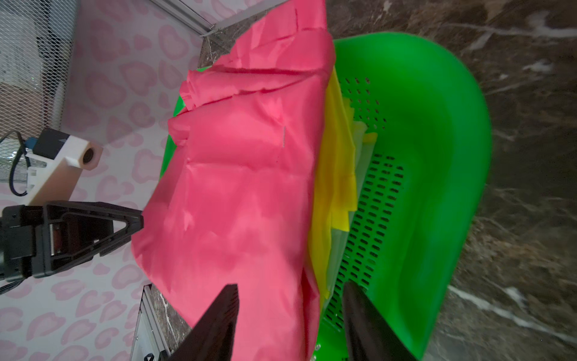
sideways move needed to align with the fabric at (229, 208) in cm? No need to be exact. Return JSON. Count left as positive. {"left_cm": 4}
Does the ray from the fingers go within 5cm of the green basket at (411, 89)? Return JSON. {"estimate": false}
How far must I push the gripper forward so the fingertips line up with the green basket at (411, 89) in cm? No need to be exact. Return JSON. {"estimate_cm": 6}
